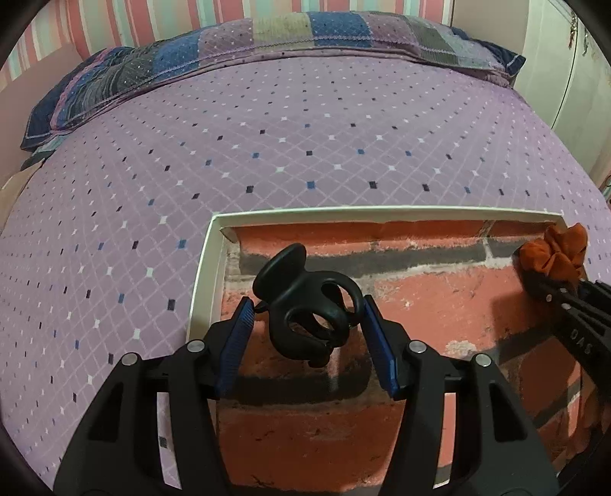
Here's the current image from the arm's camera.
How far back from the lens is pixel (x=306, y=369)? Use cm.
12.1
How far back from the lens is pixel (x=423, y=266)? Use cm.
15.1
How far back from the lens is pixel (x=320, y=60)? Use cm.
45.6
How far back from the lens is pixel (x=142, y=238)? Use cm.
17.6
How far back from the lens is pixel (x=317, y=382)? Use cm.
11.6
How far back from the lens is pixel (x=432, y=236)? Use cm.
15.9
